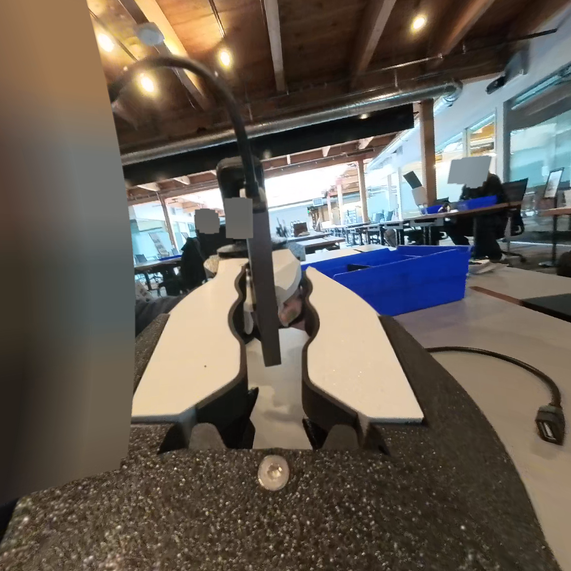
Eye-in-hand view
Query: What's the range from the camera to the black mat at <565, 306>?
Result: 43.1 centimeters
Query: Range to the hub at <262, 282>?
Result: 12.7 centimeters
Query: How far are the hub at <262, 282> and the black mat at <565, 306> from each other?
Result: 53.9 centimeters
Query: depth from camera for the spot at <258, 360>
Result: 40.7 centimeters
